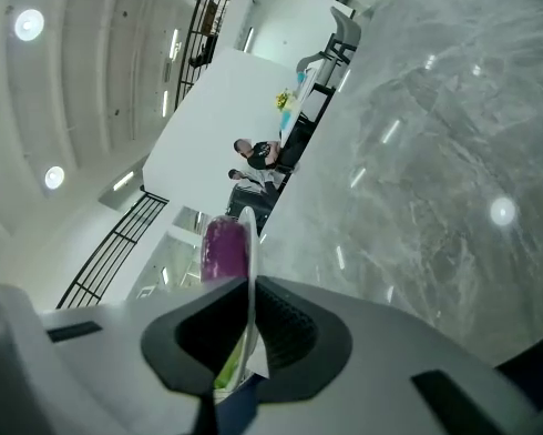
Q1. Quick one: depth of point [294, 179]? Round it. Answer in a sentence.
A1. In this image, the depth of point [294, 179] is roughly 0.67 m.

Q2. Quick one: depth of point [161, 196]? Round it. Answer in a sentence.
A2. In this image, the depth of point [161, 196] is roughly 4.37 m.

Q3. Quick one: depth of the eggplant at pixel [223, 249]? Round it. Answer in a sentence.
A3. In this image, the depth of the eggplant at pixel [223, 249] is roughly 0.16 m.

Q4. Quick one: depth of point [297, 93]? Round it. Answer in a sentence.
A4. In this image, the depth of point [297, 93] is roughly 1.19 m.

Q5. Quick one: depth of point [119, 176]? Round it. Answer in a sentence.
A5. In this image, the depth of point [119, 176] is roughly 4.29 m.

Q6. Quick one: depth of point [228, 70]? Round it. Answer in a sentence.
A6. In this image, the depth of point [228, 70] is roughly 2.18 m.

